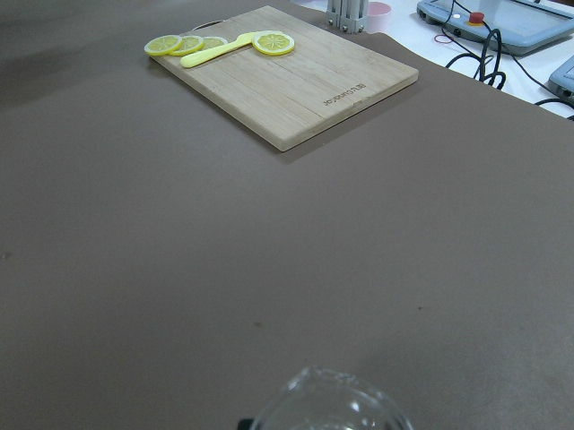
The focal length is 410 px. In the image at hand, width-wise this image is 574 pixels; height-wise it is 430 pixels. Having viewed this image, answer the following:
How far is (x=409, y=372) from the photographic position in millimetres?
286

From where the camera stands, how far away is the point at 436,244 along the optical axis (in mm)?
366

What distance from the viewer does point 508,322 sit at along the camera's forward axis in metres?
0.311

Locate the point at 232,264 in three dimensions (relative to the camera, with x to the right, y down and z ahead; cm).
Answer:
(-4.7, 4.4, 35.5)

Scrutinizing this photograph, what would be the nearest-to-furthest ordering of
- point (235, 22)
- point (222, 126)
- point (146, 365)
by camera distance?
point (146, 365) → point (222, 126) → point (235, 22)

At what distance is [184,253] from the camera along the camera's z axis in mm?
365

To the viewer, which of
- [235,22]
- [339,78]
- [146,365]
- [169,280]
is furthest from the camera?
[235,22]

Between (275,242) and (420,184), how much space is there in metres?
0.163

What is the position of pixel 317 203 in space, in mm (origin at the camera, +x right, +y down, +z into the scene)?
(29, -10, 405)

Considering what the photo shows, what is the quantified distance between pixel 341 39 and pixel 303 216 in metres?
0.357

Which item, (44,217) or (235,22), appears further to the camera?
(235,22)

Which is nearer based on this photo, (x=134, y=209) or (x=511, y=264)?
(x=511, y=264)

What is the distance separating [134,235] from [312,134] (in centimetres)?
22.4

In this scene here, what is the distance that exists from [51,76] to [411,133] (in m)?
0.513

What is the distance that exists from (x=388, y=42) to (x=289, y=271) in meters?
0.454

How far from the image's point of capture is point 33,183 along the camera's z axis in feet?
1.429

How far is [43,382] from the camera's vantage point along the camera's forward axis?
0.287 meters

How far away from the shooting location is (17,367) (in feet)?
0.966

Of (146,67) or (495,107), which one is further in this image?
(146,67)

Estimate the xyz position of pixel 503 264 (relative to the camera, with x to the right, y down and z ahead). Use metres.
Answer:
(0.181, 0.043, 0.348)

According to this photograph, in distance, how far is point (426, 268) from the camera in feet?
1.140

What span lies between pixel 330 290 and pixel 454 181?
0.616ft

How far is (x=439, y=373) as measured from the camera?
285mm
